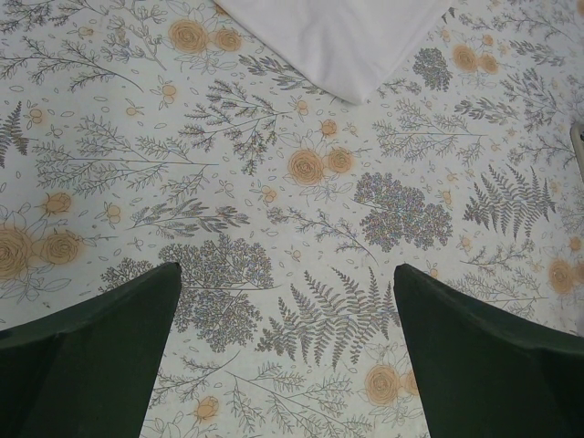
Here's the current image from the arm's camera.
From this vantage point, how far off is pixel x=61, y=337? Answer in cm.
Close to 7.4 cm.
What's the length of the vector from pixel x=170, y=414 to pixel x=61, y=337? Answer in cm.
About 27.2 cm, straight-line.
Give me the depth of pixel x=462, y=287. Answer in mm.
Depth: 408 mm.
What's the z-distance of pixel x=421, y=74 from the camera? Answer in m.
Around 0.447 m.
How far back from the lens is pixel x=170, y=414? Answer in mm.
Estimated at 301 mm.
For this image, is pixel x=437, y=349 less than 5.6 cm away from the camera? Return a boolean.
False
